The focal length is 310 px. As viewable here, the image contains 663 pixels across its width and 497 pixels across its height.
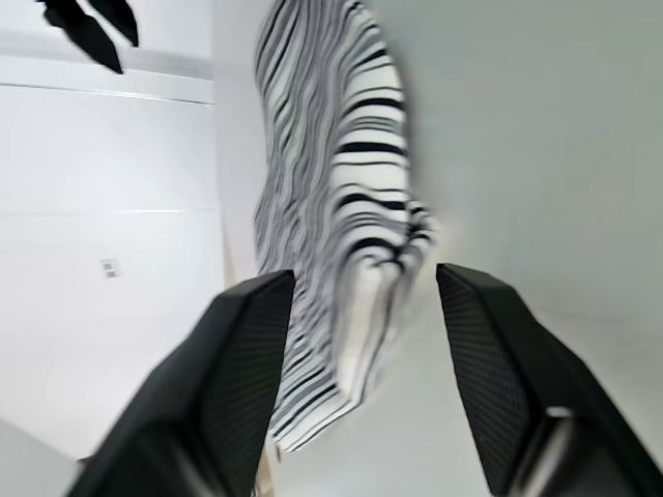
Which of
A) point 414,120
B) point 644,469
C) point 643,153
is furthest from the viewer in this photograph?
point 414,120

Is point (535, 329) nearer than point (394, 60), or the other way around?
point (535, 329)

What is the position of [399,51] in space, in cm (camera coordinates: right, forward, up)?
(2.2, 12.8, 8.7)

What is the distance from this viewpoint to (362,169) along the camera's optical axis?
0.12m

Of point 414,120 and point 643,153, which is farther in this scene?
point 414,120

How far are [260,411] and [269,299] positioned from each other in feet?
0.09

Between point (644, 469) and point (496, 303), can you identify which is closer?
point (644, 469)

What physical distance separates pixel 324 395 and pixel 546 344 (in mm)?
172

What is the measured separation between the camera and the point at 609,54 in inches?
2.77

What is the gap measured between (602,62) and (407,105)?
67 mm

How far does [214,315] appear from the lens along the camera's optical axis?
6.7 centimetres

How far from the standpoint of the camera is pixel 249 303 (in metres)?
0.07

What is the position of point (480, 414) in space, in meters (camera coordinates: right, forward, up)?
(0.032, 0.073, -0.035)

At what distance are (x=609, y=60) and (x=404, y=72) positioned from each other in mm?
73

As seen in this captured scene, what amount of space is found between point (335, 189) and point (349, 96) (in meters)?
0.04

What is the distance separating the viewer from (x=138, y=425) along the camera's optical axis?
5.1cm

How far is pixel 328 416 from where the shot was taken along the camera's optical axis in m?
0.21

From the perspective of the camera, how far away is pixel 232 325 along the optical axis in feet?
0.21

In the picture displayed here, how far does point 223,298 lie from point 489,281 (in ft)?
0.21

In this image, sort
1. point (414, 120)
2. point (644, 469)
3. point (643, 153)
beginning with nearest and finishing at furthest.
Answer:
point (644, 469), point (643, 153), point (414, 120)

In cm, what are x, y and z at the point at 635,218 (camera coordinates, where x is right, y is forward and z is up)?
(6.6, 7.1, 1.0)

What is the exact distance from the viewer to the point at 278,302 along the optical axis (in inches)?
3.34

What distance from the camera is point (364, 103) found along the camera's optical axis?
4.94 inches
